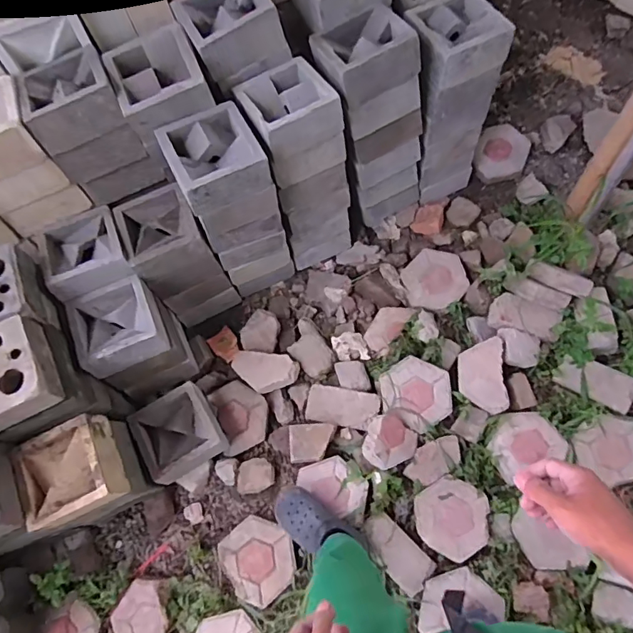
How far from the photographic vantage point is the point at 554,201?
5.155ft

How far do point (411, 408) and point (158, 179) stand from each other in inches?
37.28

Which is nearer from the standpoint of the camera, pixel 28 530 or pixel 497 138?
pixel 28 530

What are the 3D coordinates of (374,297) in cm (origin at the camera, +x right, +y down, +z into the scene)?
(18.9, -6.3, 158.9)

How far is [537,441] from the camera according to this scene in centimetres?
136.0

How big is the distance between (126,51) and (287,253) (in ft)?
2.143

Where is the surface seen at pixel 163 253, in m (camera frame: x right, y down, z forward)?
(-0.397, -0.164, 1.262)

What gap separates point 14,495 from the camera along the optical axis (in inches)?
42.25

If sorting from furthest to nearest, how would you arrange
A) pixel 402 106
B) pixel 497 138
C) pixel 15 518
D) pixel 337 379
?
1. pixel 497 138
2. pixel 337 379
3. pixel 402 106
4. pixel 15 518

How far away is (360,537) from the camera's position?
4.218 ft

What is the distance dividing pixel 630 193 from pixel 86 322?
170.7 centimetres

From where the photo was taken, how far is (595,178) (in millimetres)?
1434

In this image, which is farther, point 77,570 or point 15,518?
point 77,570

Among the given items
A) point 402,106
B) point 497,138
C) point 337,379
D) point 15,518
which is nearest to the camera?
point 15,518

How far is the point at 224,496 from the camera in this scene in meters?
1.367

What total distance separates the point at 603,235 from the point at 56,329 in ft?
5.431

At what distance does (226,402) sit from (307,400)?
0.792 ft

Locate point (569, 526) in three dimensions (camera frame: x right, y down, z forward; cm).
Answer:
(24.3, 20.2, 46.1)

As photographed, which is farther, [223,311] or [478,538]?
[223,311]

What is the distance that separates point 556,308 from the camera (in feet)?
4.795

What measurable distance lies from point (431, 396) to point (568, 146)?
1044 mm

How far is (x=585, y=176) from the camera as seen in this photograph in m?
1.477

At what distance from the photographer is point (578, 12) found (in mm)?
1872
